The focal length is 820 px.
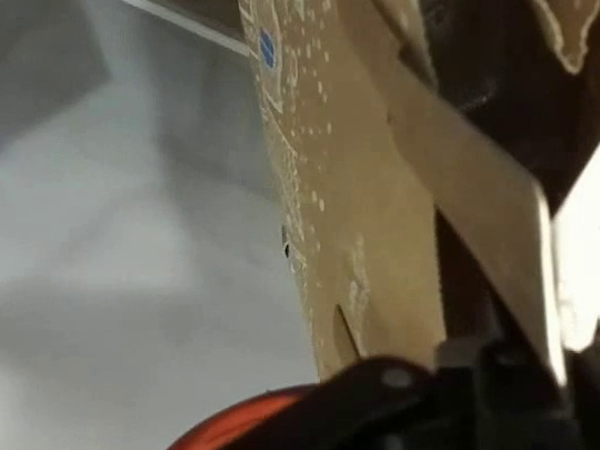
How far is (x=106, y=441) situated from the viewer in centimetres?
61.8

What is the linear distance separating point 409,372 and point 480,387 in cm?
1.1

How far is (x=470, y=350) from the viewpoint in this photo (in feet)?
0.44

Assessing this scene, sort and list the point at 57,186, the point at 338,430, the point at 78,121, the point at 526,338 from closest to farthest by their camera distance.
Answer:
1. the point at 338,430
2. the point at 526,338
3. the point at 57,186
4. the point at 78,121

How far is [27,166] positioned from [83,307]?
0.23m

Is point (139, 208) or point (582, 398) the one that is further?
point (139, 208)

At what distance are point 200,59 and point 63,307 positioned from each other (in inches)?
29.78

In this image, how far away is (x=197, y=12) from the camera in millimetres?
1549

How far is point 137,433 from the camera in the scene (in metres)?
0.64

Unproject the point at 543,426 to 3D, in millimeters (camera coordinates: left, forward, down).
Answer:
(-31, 100, 25)

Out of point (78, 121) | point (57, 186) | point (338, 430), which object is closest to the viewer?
point (338, 430)

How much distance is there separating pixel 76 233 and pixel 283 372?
0.812ft

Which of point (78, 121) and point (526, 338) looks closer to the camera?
point (526, 338)

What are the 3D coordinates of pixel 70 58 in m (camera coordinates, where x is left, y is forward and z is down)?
(0.313, 1.170, -0.229)

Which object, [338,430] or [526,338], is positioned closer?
[338,430]

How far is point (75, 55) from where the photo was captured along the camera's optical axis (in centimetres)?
119.2

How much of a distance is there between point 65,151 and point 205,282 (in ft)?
0.80

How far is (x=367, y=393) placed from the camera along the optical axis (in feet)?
0.38

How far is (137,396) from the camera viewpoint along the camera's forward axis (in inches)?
26.48

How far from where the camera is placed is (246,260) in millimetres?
918

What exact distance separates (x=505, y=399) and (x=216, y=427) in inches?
4.18

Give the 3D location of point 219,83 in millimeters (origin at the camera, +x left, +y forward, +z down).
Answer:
(127, 1340, -227)

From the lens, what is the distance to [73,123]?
3.347ft
